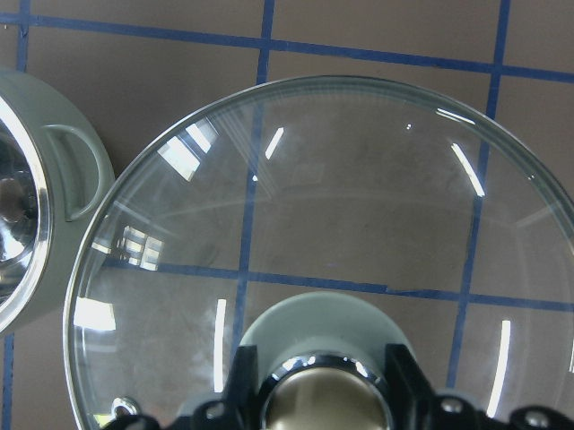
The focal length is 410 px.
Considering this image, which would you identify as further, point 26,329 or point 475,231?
point 26,329

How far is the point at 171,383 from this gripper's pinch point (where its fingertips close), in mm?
112

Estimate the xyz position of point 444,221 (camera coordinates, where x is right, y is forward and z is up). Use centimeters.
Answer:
(15.2, 41.4, -0.9)

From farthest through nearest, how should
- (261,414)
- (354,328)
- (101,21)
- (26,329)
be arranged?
1. (26,329)
2. (101,21)
3. (354,328)
4. (261,414)

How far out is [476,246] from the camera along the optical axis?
410mm

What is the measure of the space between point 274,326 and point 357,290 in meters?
0.293

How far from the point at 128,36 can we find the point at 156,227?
0.277 m

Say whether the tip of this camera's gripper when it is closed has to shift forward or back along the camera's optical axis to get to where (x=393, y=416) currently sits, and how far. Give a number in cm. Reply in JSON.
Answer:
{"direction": "back", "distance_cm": 2.1}

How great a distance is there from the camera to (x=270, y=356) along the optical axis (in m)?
0.151

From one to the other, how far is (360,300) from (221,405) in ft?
0.246

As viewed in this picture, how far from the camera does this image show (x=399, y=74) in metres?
0.417

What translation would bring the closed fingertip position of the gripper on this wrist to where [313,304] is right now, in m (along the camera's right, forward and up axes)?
(-0.002, 0.007, 0.023)

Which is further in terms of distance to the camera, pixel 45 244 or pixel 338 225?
pixel 338 225

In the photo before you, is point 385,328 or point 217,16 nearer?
point 385,328

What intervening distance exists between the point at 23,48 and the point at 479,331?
21.21 inches

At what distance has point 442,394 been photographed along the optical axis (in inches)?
4.49

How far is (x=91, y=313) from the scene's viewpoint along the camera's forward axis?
0.676ft

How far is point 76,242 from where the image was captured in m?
0.323

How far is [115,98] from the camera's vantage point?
417mm

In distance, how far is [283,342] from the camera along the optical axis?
15.5cm

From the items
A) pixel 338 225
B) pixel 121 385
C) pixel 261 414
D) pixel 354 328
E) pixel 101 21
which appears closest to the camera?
pixel 261 414

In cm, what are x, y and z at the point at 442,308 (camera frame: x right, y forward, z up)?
(16.1, 44.3, -10.3)

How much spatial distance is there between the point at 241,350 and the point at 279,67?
0.331 m

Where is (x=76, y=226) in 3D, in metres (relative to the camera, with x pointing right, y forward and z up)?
(-0.165, 0.317, -0.011)

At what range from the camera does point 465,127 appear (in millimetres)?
209

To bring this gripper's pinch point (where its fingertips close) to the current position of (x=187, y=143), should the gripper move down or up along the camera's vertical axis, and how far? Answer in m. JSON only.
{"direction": "up", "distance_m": 0.095}

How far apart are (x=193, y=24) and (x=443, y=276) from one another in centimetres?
36.3
